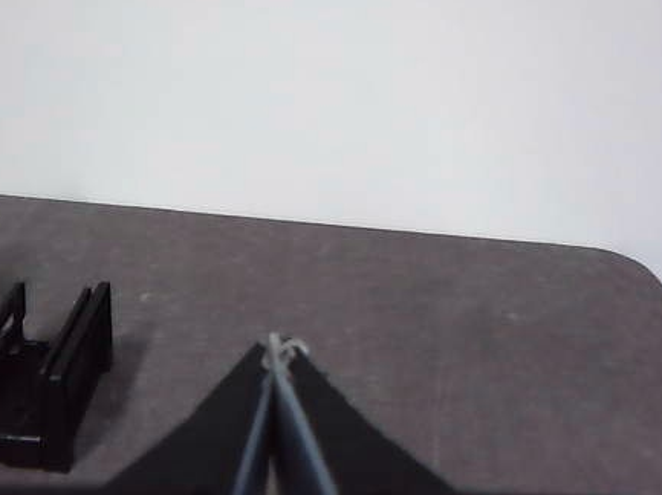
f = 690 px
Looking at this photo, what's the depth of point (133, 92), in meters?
0.745 m.

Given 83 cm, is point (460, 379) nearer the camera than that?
Yep.

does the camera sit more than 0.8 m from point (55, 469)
Nope.

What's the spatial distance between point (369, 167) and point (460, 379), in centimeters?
29.3 cm.

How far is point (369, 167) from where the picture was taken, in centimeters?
79.3 cm.

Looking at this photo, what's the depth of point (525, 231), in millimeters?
833 mm.

